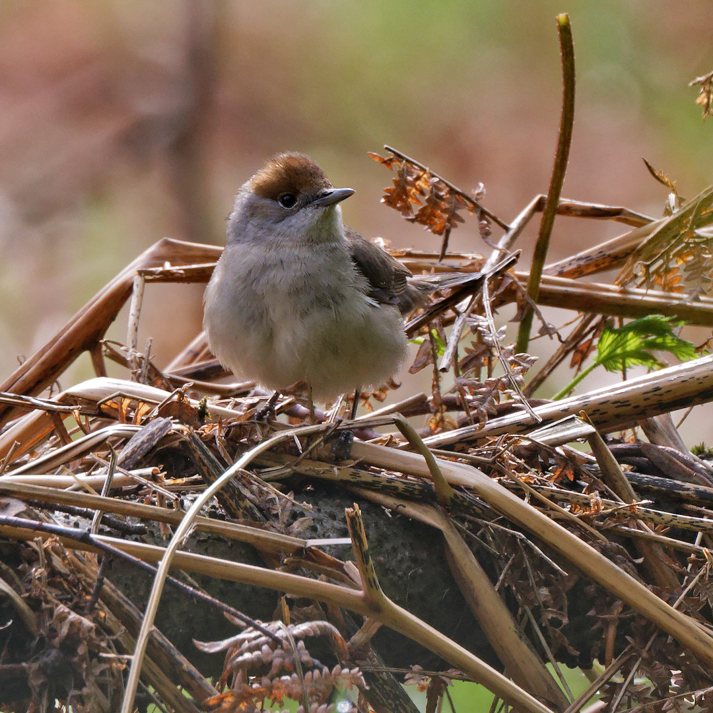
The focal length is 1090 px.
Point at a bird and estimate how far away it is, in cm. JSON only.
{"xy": [308, 288], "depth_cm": 36.8}
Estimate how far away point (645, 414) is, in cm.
29.8
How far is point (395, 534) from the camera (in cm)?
26.6
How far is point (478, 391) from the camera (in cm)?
30.3
